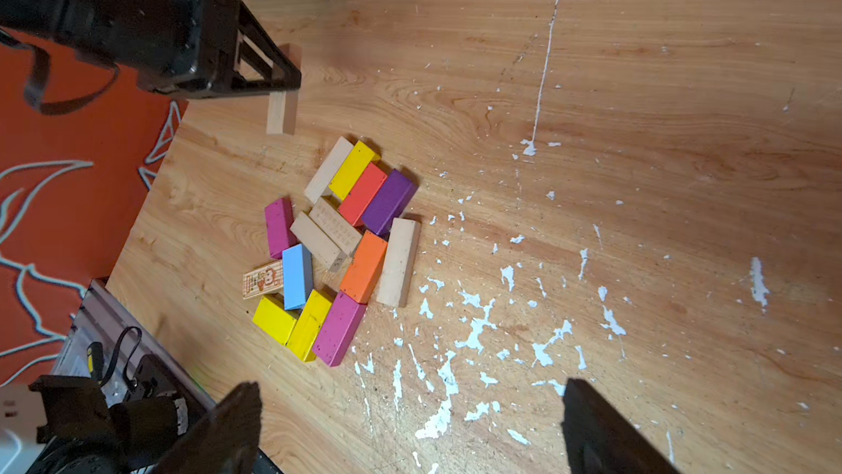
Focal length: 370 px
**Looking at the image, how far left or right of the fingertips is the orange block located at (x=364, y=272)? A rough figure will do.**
Left 5cm

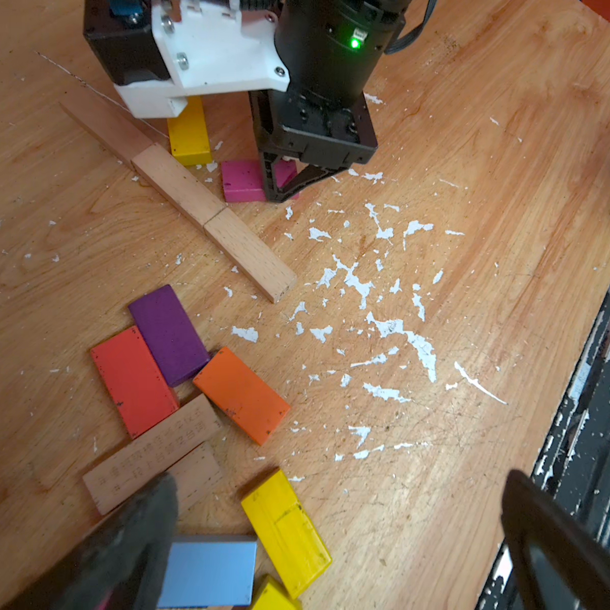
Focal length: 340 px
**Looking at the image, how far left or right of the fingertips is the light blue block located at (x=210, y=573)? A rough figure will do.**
Left 7cm

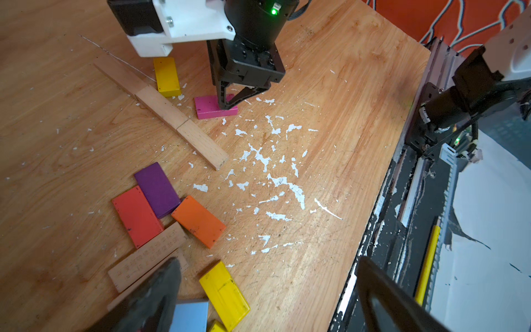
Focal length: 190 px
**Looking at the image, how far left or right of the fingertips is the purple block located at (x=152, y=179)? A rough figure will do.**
Left 14cm

